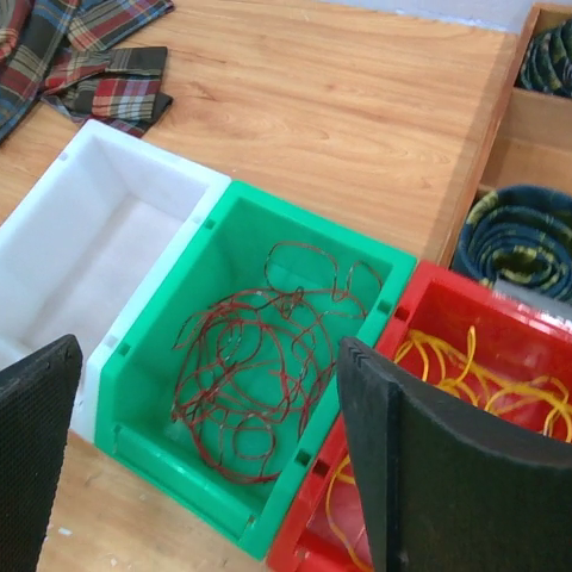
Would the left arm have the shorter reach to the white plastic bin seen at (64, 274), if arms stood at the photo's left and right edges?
yes

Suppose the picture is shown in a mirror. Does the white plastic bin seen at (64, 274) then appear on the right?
yes

